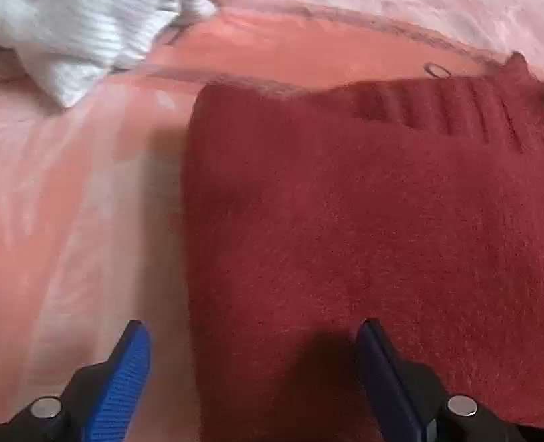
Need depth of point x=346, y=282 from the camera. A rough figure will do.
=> About 141 mm.
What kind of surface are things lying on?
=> They are lying on a cloth with a pale pink and orange pattern.
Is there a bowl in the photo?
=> No, there is no bowl in view.
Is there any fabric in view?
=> Yes, there is.
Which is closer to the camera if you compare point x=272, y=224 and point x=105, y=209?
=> Point x=272, y=224.
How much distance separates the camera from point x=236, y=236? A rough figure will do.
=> About 151 mm.
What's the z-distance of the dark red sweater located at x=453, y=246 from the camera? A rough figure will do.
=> About 151 mm.
